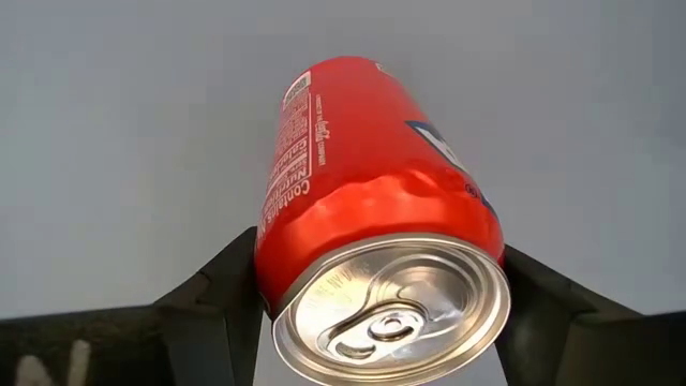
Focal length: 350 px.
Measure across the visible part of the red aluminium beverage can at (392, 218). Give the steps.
True size ≈ 5.3 cm
Edge pixels: (256, 240), (488, 203)
Size in pixels = √((488 - 256)² + (240 - 203)²) = 235 px
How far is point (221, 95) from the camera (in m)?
0.206
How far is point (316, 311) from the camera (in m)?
0.075
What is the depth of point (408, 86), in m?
0.198
